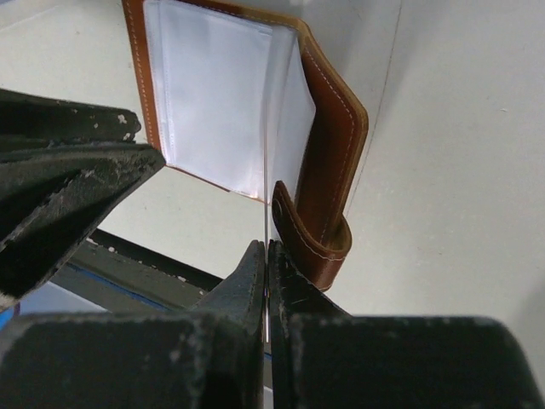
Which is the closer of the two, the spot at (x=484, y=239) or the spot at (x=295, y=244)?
I'd say the spot at (x=295, y=244).

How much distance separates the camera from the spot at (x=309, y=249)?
Roughly 13.2 cm.

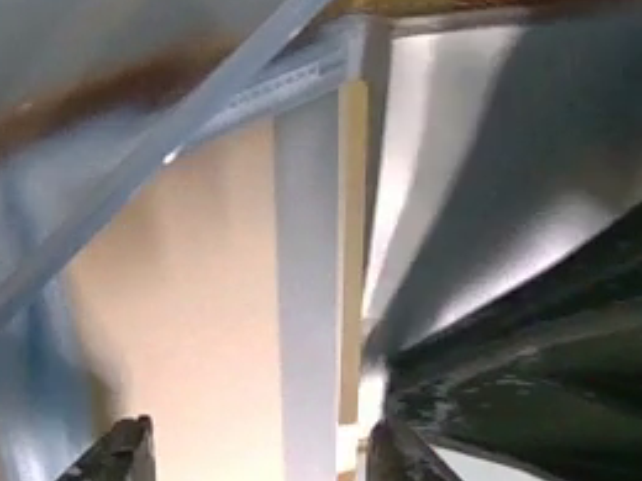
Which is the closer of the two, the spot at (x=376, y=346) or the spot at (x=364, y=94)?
I'd say the spot at (x=364, y=94).

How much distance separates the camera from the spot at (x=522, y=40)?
Roughly 19.8 cm.

